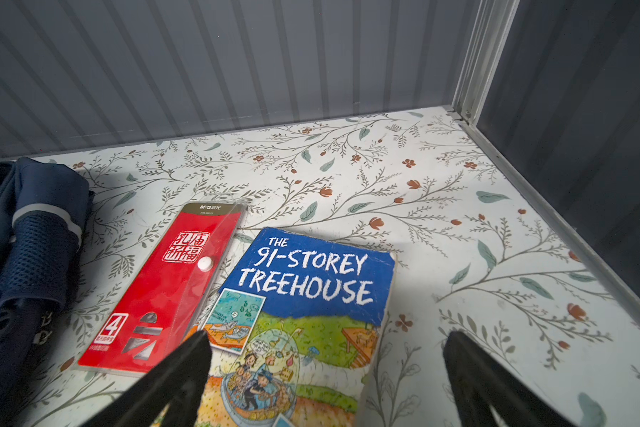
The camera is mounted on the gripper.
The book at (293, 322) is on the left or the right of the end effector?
left

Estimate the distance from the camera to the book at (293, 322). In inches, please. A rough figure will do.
7

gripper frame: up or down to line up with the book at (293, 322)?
down

